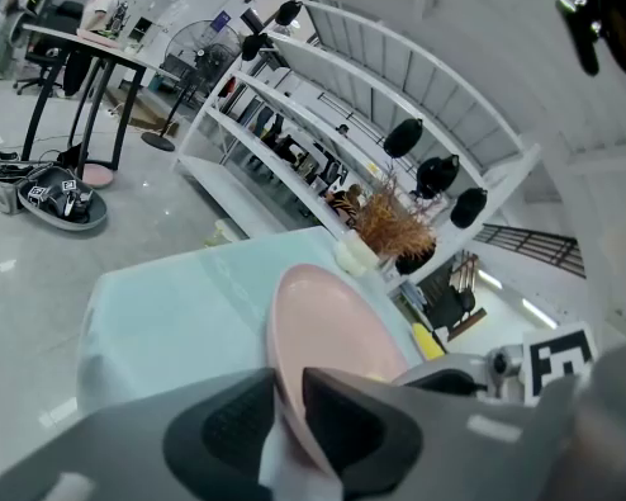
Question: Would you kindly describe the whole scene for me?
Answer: A gripper is at the edge of a pink plate on a pale blue-green tabletop, with a dried brownish-orange plant in a light pot nearby. Behind it are white shelves with dark rounded objects along them, a standing fan and a table with dark legs. The room is bright, with a shiny light floor, and the wide-angle view makes everything look curved and tilted.

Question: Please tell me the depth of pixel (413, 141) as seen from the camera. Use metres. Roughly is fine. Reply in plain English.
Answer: Roughly 0.9 m.

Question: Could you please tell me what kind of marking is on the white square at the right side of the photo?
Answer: It has a blocky black-and-white pattern, like a printed square marker.

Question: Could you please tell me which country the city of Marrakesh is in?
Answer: Marrakesh is in Morocco.

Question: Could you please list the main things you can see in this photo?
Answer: Gripper, pink plate, pale table, dried plant in a pot, white shelves, standing fan, dark-legged table, grey tray

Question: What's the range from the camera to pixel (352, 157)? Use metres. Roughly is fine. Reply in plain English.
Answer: Close to 1.1 m.

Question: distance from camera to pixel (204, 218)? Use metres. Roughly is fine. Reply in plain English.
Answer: Roughly 1.3 m.

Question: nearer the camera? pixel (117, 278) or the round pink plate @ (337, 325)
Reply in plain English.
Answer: Pixel (117, 278).

